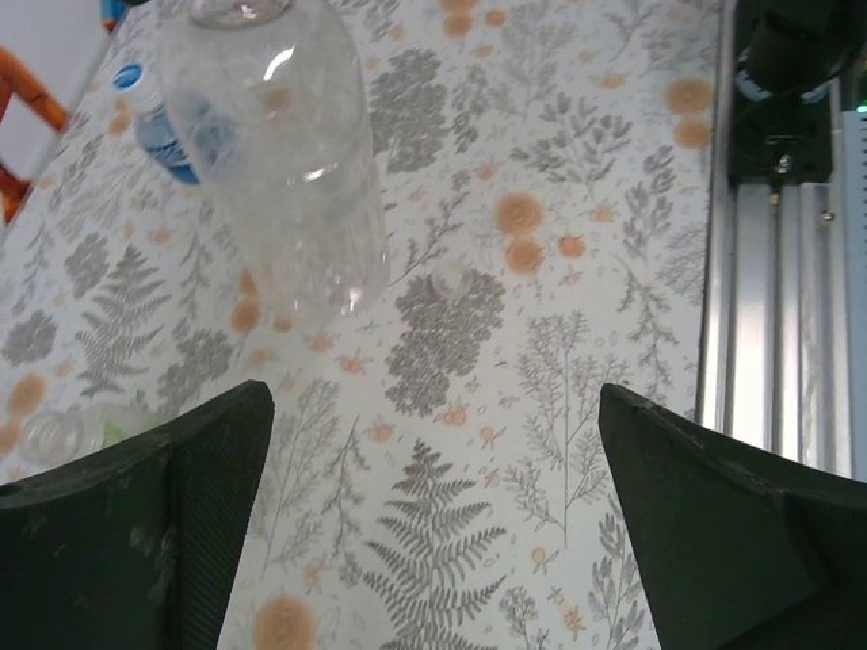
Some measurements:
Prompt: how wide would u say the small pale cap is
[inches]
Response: 1.4

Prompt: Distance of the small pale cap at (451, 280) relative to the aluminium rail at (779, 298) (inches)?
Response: 9.5

